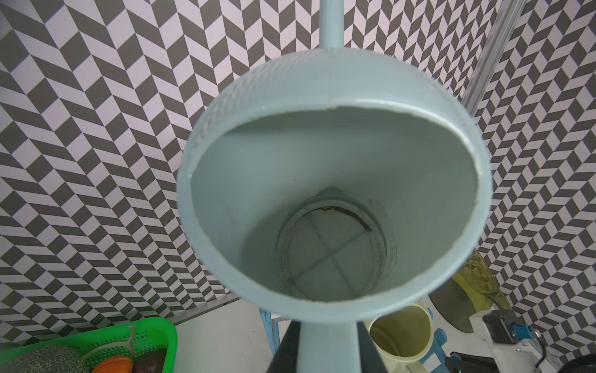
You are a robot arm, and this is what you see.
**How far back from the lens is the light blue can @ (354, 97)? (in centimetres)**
approx. 4.6 cm

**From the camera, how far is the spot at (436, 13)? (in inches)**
approx. 16.5 in

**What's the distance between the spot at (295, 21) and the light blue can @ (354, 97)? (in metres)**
approx. 0.365 m

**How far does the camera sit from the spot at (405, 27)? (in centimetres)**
approx. 40.9 cm

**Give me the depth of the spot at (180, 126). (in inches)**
approx. 13.3 in

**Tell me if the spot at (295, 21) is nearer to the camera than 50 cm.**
yes

